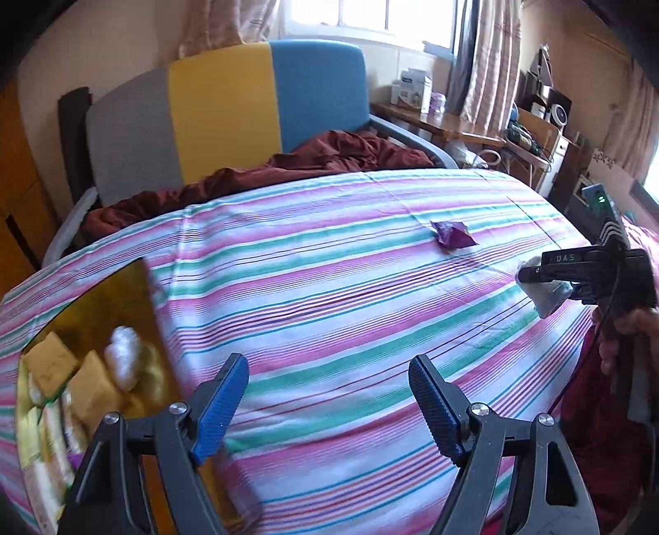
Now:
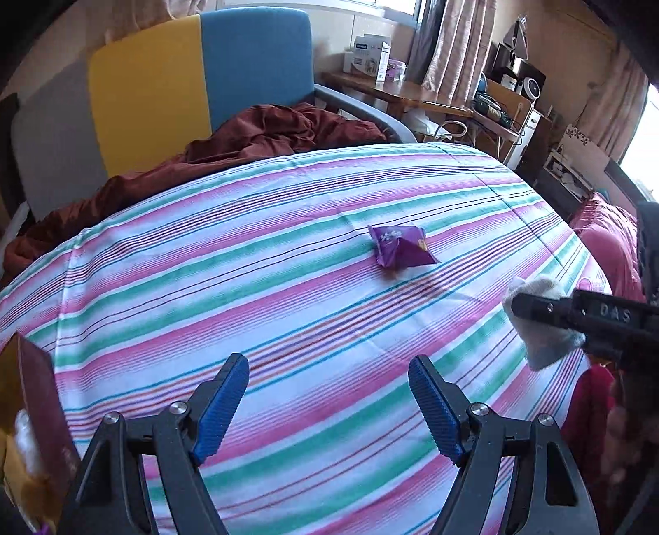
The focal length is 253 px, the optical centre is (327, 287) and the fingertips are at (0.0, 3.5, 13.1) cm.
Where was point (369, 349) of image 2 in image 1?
[437, 290]
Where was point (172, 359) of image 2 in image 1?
[301, 286]
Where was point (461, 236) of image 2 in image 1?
[493, 234]
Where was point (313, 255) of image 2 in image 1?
[396, 235]
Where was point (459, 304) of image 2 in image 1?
[492, 274]
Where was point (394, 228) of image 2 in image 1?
[448, 222]
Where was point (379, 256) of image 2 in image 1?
[439, 238]
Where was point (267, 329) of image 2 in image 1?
[371, 273]
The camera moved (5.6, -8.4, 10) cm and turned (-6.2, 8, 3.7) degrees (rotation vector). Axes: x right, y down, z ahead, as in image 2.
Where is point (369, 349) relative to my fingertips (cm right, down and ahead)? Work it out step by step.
In image 1: (437, 290)
Lens distortion: small
With the camera's turn undone = (437, 290) rotated by (6.2, -8, -3.7) degrees = (397, 257)
Disparity in y = 257 - 349 = -92 px
Pixels from centre = 257 - 287 = -30 px
Depth = (focal length * move down - pixels from centre * move ahead) / disparity = (253 * (-8.4) - (-30) * 10) / (-92) = (-2125.2 - (-300)) / (-92) = -1825.2 / (-92) = 19.8 cm
Right of the camera: about 3.4 cm
Down from the camera: about 5.0 cm
From the fingertips = (right, down, depth) - fingertips = (3.4, 5.0, 19.8) - (0.0, 3.5, 13.1) = (3.4, 1.5, 6.7) cm
Between the fingers? no
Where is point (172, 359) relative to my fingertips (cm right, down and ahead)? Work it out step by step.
In image 1: (301, 286)
Lens distortion: too large to triangulate
Depth by eye: about 16.6 cm
Right of the camera: about -12.2 cm
Down from the camera: about 5.7 cm
From the fingertips = (right, down, depth) - fingertips = (-12.2, 5.7, 16.6) - (0.0, 3.5, 13.1) = (-12.2, 2.2, 3.5) cm
Between the fingers? no
